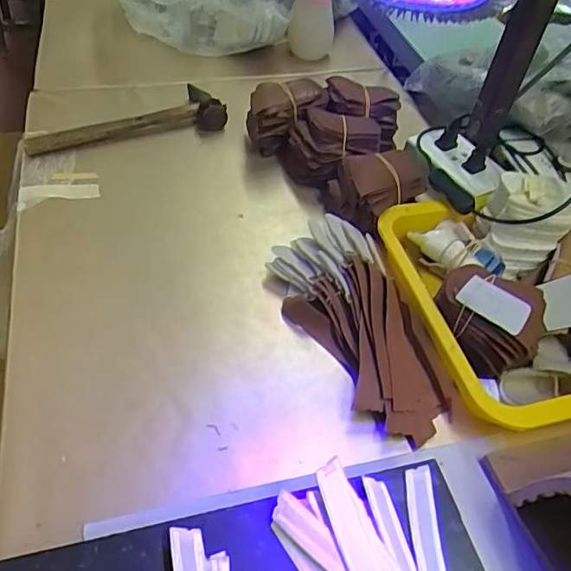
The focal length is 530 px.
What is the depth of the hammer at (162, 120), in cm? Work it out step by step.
Edges: (23, 139), (227, 111)
True size across the line of sight ≈ 26.1 cm
Size in pixels = √((227 − 23)² + (139 − 111)²) = 206 px
Distance from the camera = focal length × true size / size in pixels = 530 × 26.1 / 206 = 67.2 cm
